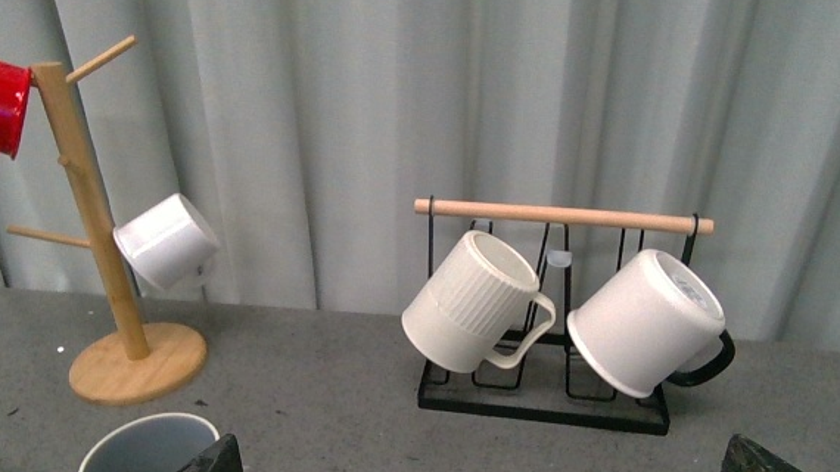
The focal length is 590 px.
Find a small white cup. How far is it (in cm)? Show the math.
Position in the image: (167, 244)
Opposite edges: (134, 270), (208, 226)
Apparent size = sqrt((208 - 134)**2 + (270 - 226)**2) = 86 px
Actual size ~ 7.5 cm
Depth = focal length * actual size / apparent size = 590 * 7.5 / 86 = 51.5 cm
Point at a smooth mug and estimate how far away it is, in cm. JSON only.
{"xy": [151, 447], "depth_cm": 39.3}
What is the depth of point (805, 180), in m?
0.56
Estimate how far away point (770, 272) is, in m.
0.62
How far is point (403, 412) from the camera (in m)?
0.54
